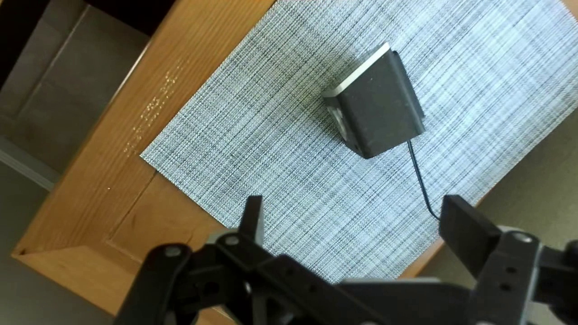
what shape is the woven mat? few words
Rectangular
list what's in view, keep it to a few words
Black boxy device, cable, woven mat, wooden table, gripper, floor
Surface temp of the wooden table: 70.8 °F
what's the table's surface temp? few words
70.8 °F
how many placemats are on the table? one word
One
depth from camera for pixel (x=193, y=244)
Answer in m. Number only.
0.400
